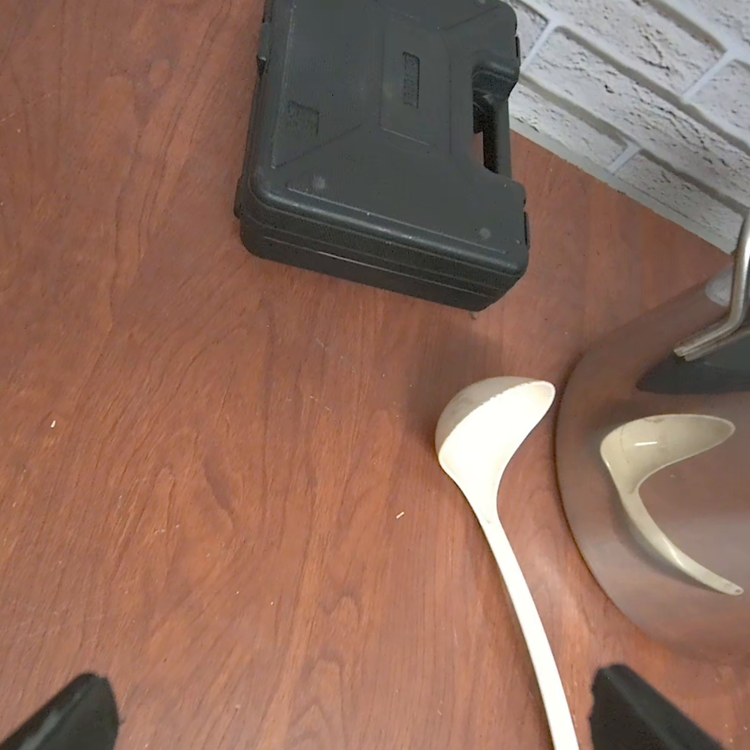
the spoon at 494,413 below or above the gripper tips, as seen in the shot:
above
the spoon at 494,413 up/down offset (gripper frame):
0.052 m down
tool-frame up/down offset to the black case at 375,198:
0.053 m up
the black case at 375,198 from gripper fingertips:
0.260 m
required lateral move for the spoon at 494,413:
right
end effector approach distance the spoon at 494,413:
0.197 m
